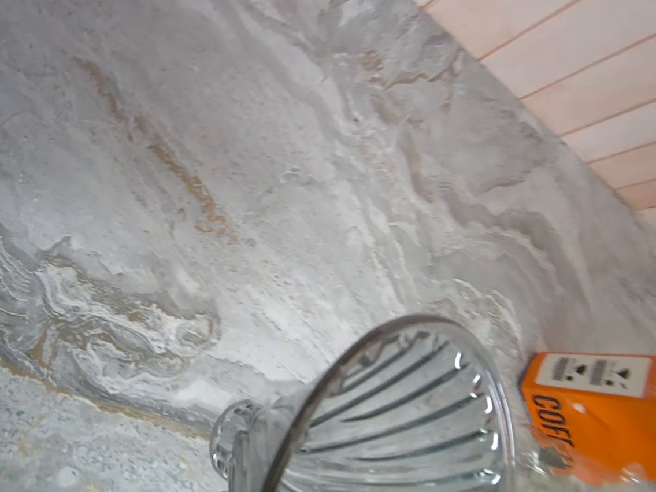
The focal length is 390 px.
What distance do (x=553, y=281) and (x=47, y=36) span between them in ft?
1.631

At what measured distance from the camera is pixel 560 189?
1.630 ft

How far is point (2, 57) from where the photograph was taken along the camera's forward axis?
0.172 m

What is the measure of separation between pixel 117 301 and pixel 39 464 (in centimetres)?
8.5

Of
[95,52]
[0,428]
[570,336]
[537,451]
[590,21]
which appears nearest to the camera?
[0,428]

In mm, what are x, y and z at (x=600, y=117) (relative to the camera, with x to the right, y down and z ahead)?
(261, -115, 469)

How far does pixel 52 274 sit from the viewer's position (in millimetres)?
174

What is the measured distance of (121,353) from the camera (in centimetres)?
19.0

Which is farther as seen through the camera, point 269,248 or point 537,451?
point 537,451

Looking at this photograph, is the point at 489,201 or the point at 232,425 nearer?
the point at 232,425

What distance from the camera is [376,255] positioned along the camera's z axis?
1.037ft

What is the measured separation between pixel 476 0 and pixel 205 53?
0.780ft

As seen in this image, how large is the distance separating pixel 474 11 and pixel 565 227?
246 millimetres

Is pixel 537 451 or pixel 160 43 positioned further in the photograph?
pixel 537 451

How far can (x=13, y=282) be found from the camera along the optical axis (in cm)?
16.3

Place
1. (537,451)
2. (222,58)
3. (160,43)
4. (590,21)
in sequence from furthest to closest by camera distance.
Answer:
1. (537,451)
2. (590,21)
3. (222,58)
4. (160,43)

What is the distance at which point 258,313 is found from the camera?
0.246 m

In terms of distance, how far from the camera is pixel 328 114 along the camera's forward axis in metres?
0.298

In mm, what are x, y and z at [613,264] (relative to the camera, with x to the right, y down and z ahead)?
(342, 27, 566)

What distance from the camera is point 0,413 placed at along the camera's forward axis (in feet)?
0.500

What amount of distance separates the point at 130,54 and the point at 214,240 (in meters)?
0.108

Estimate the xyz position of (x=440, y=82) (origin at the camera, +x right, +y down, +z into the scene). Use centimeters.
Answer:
(9.0, -12.9, 38.0)

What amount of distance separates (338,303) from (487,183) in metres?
0.206
